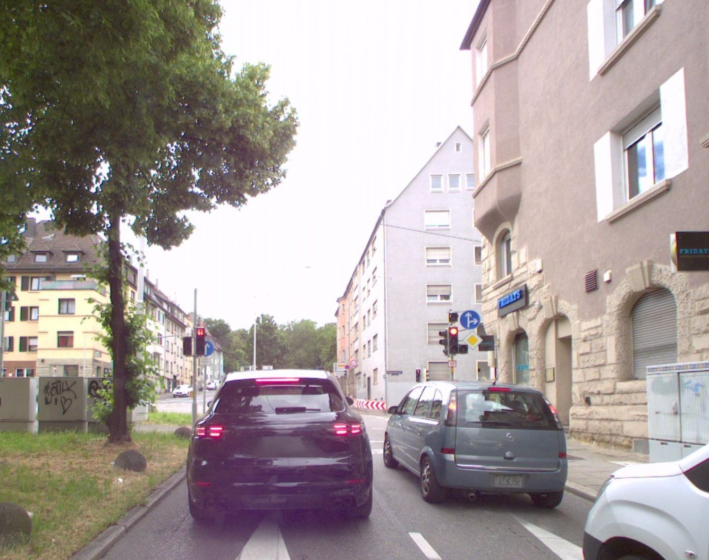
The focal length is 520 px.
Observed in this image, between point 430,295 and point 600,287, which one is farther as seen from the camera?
point 430,295

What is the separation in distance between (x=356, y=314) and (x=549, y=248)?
39281 mm

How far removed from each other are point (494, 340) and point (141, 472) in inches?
507

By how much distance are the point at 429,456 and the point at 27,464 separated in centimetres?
582

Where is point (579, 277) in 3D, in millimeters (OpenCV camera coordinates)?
(5125, 48, 13187)

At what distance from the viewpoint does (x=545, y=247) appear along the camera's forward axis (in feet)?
49.1

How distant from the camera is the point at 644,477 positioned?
9.44ft

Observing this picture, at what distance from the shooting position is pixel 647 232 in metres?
11.0

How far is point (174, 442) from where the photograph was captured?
33.7ft

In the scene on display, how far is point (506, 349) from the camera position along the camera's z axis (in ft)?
55.8

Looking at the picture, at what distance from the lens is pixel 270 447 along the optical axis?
474 cm

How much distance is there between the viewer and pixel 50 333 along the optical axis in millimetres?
43423

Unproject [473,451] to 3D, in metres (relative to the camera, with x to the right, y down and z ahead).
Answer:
(1.41, 2.05, 6.22)

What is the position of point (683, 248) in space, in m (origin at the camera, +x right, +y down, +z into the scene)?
(5.01, -0.37, 9.13)

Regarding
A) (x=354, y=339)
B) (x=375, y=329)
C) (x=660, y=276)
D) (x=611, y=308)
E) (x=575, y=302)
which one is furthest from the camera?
(x=354, y=339)

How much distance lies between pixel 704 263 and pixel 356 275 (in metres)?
46.1

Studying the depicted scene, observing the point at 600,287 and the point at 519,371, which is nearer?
the point at 600,287

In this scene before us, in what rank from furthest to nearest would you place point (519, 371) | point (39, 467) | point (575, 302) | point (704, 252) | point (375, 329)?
1. point (375, 329)
2. point (519, 371)
3. point (575, 302)
4. point (704, 252)
5. point (39, 467)

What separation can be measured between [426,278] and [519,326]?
868 inches

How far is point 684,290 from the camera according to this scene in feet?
32.4

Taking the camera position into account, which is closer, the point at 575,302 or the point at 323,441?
the point at 323,441

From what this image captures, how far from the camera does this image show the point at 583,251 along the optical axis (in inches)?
517

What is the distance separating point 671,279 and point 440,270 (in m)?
28.1
